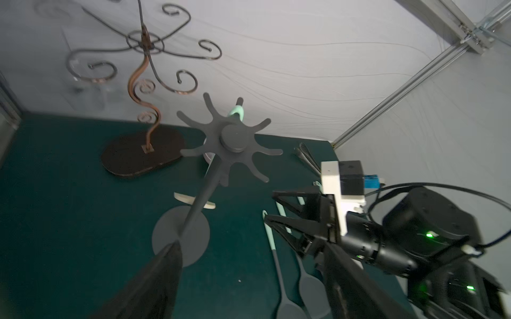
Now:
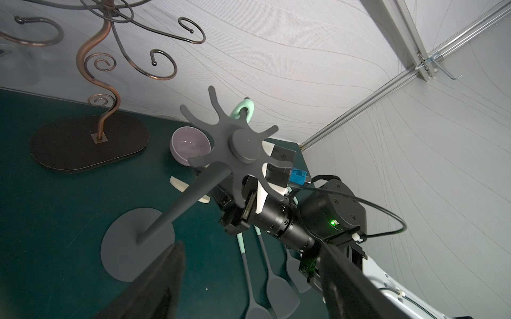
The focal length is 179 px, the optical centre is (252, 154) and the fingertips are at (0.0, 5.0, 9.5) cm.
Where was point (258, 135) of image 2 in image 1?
[250, 129]
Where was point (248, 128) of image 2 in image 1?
[240, 123]
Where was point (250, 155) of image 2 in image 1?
[237, 145]
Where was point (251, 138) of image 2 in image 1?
[241, 131]
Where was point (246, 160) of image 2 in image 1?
[234, 149]
